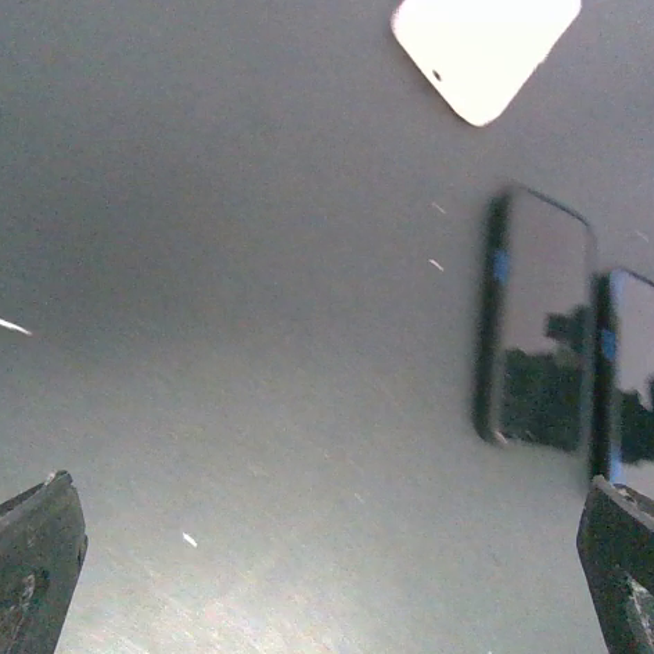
Q: Robot, is the phone seen at (535, 363) under 500 mm from your finger tips? (Y/N)
A: Y.
